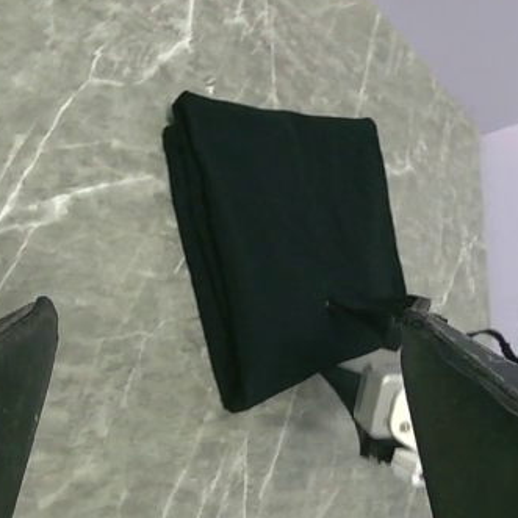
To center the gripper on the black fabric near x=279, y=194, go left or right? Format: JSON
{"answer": "right"}
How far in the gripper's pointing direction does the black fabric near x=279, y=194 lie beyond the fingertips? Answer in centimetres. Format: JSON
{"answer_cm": 29.9}
